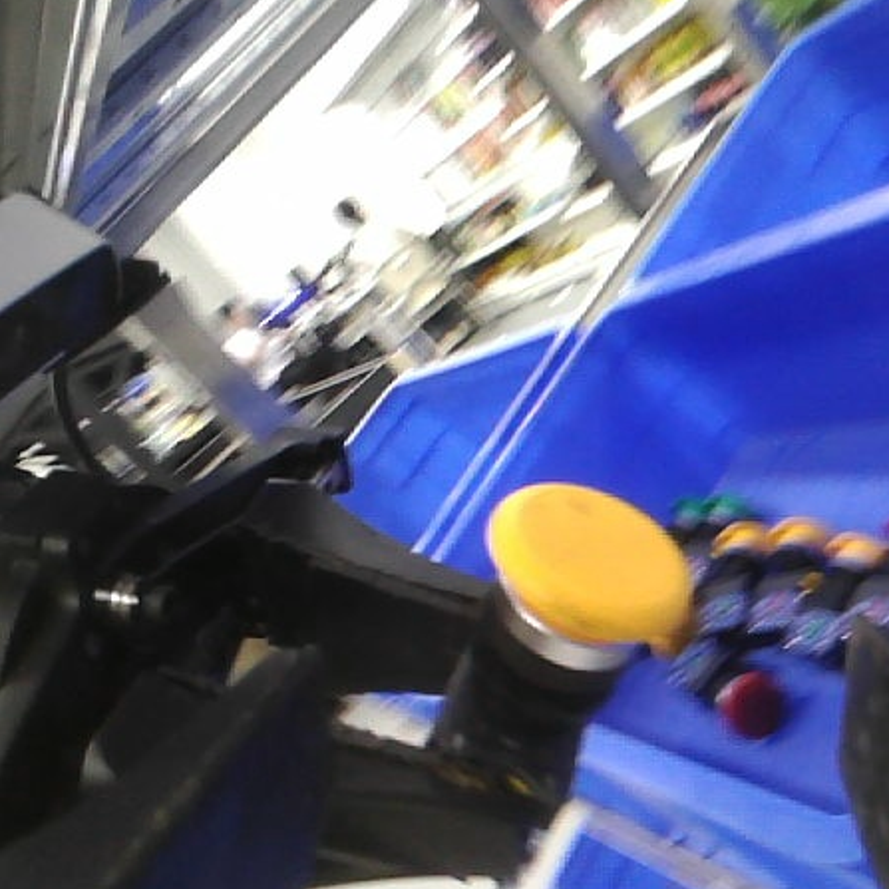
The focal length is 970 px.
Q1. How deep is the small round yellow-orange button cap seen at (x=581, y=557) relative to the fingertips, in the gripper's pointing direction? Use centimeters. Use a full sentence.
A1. Only counting the approach direction, the small round yellow-orange button cap seen at (x=581, y=557) is forward of the fingertip plane by 4.4cm.

